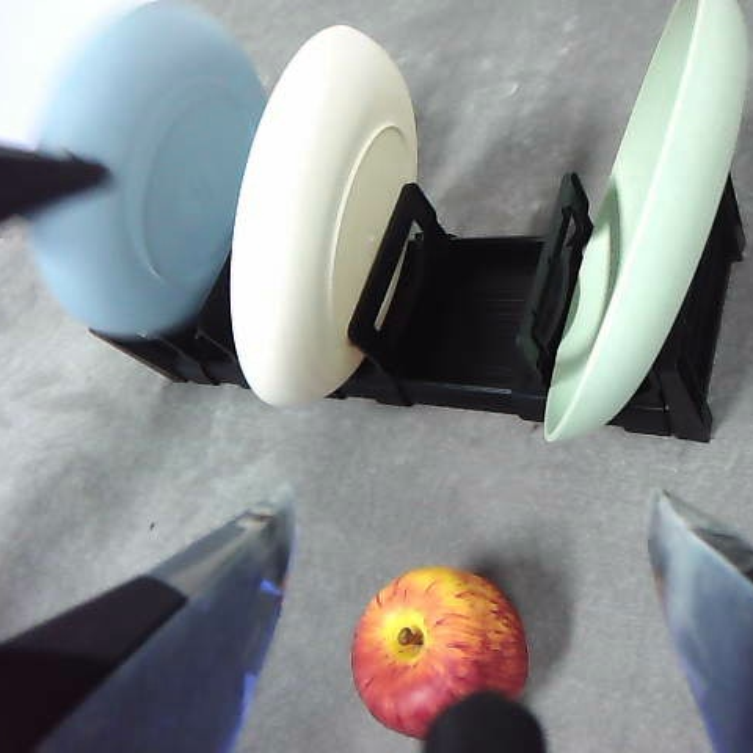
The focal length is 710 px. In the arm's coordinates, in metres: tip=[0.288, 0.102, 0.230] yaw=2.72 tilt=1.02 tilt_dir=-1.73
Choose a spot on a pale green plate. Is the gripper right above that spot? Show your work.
Pale green plate: at (675, 152)
Where the gripper would land: (670, 706)
Error right in the picture: about 0.050 m
Error up in the picture: about 0.122 m
Picture right, in the arm's axes = (cos(yaw), sin(yaw)) = (cos(2.72), sin(2.72)) = (-0.912, 0.409)
Picture up, in the arm's axes = (-sin(yaw), cos(yaw)) = (-0.409, -0.912)
Move = error right * picture right + error up * picture up = 0.050 * (-0.912, 0.409) + 0.122 * (-0.409, -0.912) = (-0.095, -0.091) m
New position = tip + move = (0.288, 0.102) + (-0.095, -0.091) = (0.193, 0.011) m
Distance to move = sqrt((-0.095)^2 + (-0.091)^2) = 0.132 m
Lined up (within 0.02 m)? 0.132 >= 0.02, so no
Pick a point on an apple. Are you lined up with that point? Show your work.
Apple: at (438, 639)
Where the gripper would land: (670, 706)
Error right in the picture: about -0.079 m
Error up in the picture: about 0.019 m
Picture right, in the arm's axes = (cos(yaw), sin(yaw)) = (cos(2.72), sin(2.72)) = (-0.912, 0.409)
Picture up, in the arm's axes = (-sin(yaw), cos(yaw)) = (-0.409, -0.912)
Move = error right * picture right + error up * picture up = -0.079 * (-0.912, 0.409) + 0.019 * (-0.409, -0.912) = (0.064, -0.050) m
New position = tip + move = (0.288, 0.102) + (0.064, -0.050) = (0.352, 0.052) m
Distance to move = sqrt(0.064^2 + (-0.050)^2) = 0.081 m
Lined up (within 0.02 m)? 0.081 >= 0.02, so no
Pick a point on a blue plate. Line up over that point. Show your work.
Blue plate: at (159, 101)
Where the gripper would land: (670, 706)
Error right in the picture: about -0.182 m
Error up in the picture: about 0.258 m
Picture right, in the arm's axes = (cos(yaw), sin(yaw)) = (cos(2.72), sin(2.72)) = (-0.912, 0.409)
Picture up, in the arm's axes = (-sin(yaw), cos(yaw)) = (-0.409, -0.912)
Move = error right * picture right + error up * picture up = -0.182 * (-0.912, 0.409) + 0.258 * (-0.409, -0.912) = (0.060, -0.310) m
New position = tip + move = (0.288, 0.102) + (0.060, -0.310) = (0.348, -0.208) m
Distance to move = sqrt(0.060^2 + (-0.310)^2) = 0.316 m
Lined up before moving (within 0.02 m)? 0.316 >= 0.02, so no
